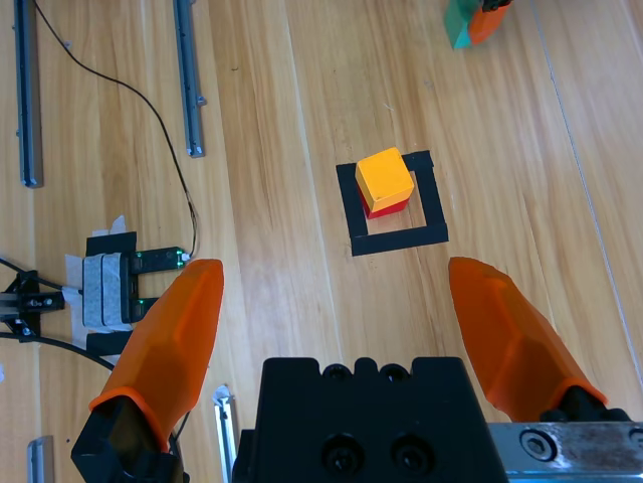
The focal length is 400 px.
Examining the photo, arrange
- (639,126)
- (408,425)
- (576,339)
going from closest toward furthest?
(408,425)
(576,339)
(639,126)

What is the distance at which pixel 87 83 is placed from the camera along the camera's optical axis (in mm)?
461

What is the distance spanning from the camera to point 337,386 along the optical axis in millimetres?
77

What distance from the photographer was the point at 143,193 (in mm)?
436

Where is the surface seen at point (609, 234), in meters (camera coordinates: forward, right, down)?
(0.405, 0.300, -0.016)

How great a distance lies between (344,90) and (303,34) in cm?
8.6

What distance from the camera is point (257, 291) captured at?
0.413m

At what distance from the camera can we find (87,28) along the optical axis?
1.551 feet

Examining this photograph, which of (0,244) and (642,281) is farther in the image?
(0,244)

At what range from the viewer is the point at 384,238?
41.6 centimetres

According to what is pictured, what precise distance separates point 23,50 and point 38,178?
0.157m

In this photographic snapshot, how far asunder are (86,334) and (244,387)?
6.96 inches

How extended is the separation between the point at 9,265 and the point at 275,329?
301mm

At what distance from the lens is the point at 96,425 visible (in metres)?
0.076

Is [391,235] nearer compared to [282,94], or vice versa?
[391,235]

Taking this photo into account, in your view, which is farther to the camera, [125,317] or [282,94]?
[282,94]

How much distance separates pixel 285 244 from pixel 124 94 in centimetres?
26.4

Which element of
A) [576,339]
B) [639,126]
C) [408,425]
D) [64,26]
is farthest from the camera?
[64,26]

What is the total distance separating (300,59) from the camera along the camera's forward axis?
45.4 centimetres

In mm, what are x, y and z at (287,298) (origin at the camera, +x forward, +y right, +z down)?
(410, -35, 50)

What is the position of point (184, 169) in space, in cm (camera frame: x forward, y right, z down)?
(43.8, -15.3, -9.0)

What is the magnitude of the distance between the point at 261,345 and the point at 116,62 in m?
0.374

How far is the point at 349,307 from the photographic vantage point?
406mm
